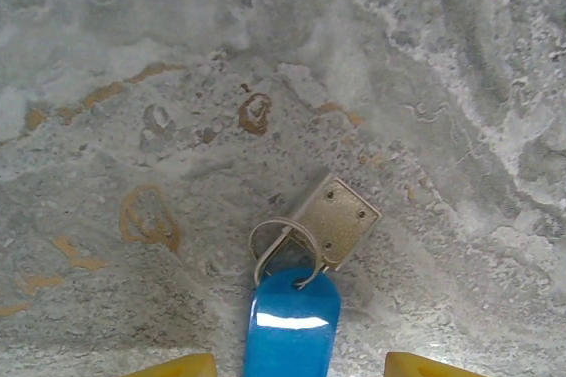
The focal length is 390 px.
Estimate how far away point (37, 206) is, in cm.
8.7
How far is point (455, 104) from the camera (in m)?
0.090
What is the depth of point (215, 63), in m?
0.083
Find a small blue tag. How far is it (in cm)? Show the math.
Pixel: (292, 320)
Edges: (247, 338), (330, 355)
Span in the image = sqrt((330 - 247)^2 + (355 - 338)^2) = 85 px
Real span ≈ 2.2 cm
Depth = focal length * real span / span in the image = 390 * 2.2 / 85 = 10.1 cm
